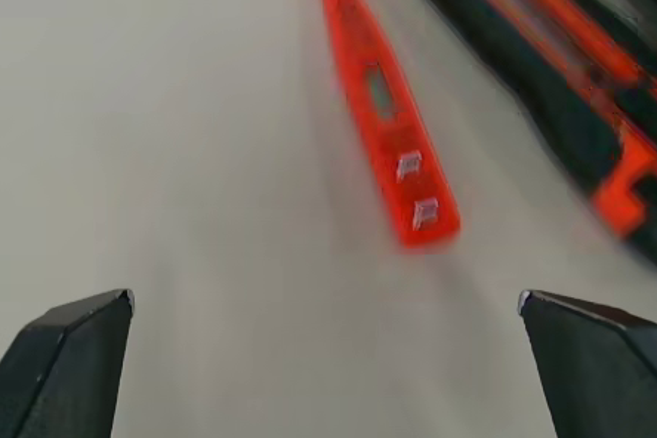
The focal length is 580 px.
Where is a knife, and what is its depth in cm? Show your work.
Location: (564, 79)
Edges: (526, 108), (634, 23)
Span in the image = sqrt((634 - 526)**2 + (108 - 23)**2) = 137 px
True span ~ 3.8 cm
Distance from the camera = focal length * true span / span in the image = 580 * 3.8 / 137 = 16.1 cm
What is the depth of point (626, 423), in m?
0.07
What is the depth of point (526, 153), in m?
0.17
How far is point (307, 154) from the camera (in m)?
0.17
